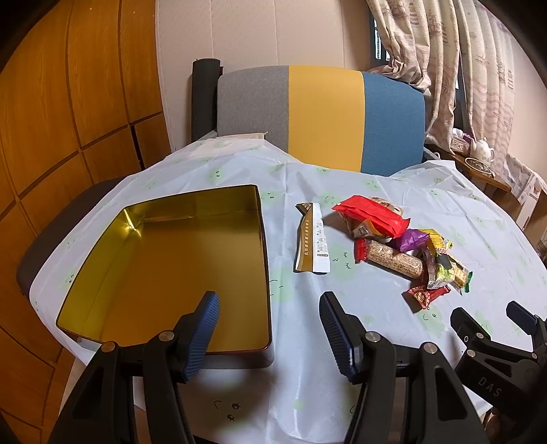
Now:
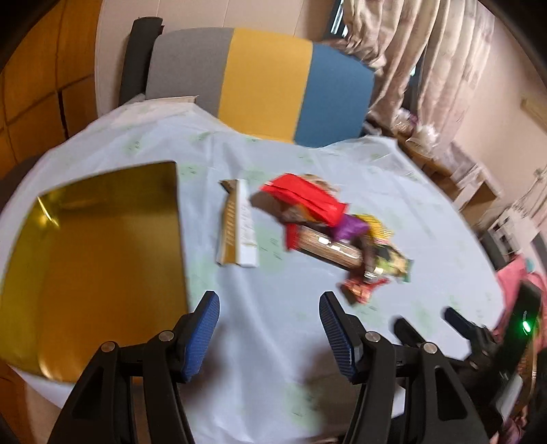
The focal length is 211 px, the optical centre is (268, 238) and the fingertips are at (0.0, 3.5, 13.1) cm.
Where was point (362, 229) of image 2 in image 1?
[423, 240]
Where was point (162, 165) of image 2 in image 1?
[245, 187]
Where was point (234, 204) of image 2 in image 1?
[309, 223]
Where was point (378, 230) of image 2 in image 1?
[438, 241]
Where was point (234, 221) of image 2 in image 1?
[310, 236]
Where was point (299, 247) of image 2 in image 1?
[368, 259]
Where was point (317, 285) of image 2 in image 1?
[384, 292]
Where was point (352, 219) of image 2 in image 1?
[414, 232]
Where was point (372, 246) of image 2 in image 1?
[432, 255]
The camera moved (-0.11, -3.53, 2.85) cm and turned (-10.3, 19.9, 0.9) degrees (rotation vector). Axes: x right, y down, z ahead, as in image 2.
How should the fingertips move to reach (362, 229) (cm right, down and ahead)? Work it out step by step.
In image 1: (423, 240)
Lens distortion: too large to triangulate
Estimated depth ≈ 26.2 cm
Right of the camera ≈ 12.6 cm
Down from the camera ≈ -1.2 cm
Offset = (right, down, depth) - fingertips = (12.6, -1.2, 26.2) - (0.0, 3.5, 13.1) = (12.6, -4.7, 13.1) cm
If I closed now, would that point be between the fingertips? no
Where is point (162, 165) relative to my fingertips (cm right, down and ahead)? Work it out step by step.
In image 1: (245, 187)
Lens distortion: too large to triangulate
Estimated depth ≈ 25.9 cm
Right of the camera ≈ -15.1 cm
Down from the camera ≈ -10.4 cm
Offset = (right, down, depth) - fingertips = (-15.1, -10.4, 25.9) - (0.0, 3.5, 13.1) = (-15.1, -13.9, 12.8) cm
If I closed now, would that point be between the fingertips? no
